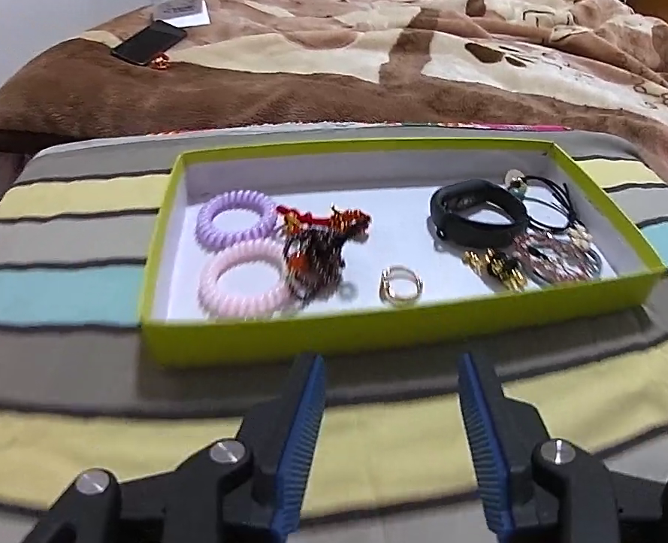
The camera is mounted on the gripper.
[request] Work out whether the surface at <473, 262> or the surface at <336, 422> is the more distant one.
[reply] The surface at <473, 262>.
[request] Work out whether the surface at <162, 427> or the surface at <234, 81> is the more distant one.
[reply] The surface at <234, 81>.
[request] Work out whether the surface at <75, 83> or the surface at <342, 270> is the more distant one.
[reply] The surface at <75, 83>.
[request] Need depth of the surface at <70, 162> from the camera. (in mm)
[reply] 348 mm.
[request] How far are the surface at <70, 162> and the surface at <336, 422> from each other? (in mm)
[reply] 320 mm.
